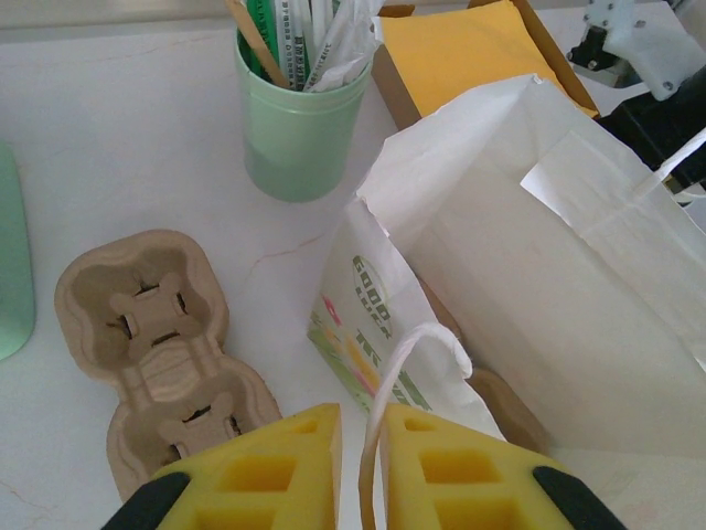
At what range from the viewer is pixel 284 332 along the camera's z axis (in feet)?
1.30

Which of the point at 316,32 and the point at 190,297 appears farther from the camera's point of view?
the point at 190,297

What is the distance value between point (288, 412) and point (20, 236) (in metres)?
0.27

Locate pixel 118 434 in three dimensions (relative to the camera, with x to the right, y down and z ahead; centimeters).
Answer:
(-15.1, 10.9, 27.6)

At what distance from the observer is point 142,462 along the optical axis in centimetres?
27.8

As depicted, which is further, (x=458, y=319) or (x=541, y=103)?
(x=458, y=319)

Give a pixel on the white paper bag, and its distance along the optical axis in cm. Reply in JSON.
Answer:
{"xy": [530, 243], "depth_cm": 26.1}

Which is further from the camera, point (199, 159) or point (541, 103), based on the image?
point (199, 159)

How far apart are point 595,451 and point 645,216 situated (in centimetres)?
18.9

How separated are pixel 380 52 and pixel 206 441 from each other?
0.42 m

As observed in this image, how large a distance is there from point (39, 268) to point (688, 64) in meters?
0.51

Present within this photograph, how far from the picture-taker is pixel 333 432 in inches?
3.08

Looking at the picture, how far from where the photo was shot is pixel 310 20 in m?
0.32

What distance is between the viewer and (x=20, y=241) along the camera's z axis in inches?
14.37

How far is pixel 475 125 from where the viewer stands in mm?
210

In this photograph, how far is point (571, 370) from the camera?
0.29 m

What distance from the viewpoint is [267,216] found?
0.43m

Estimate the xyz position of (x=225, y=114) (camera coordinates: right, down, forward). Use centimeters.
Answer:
(-13.9, -16.2, 46.7)
